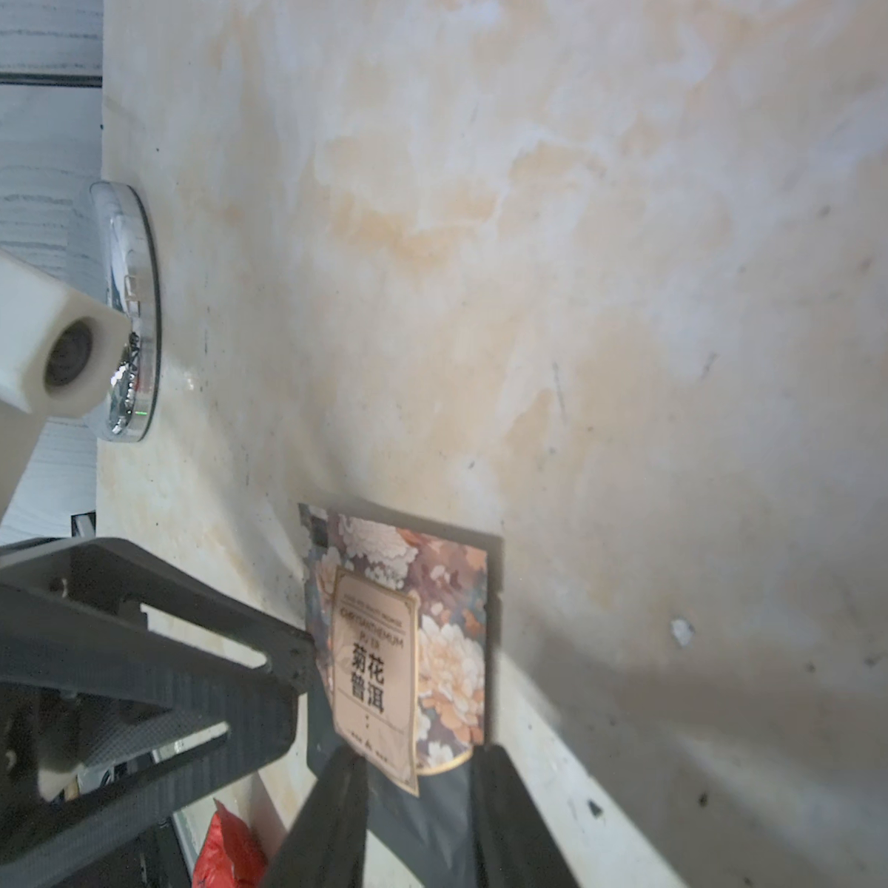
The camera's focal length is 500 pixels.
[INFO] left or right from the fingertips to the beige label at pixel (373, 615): Left.
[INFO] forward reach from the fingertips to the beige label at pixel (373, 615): 5.1 centimetres.
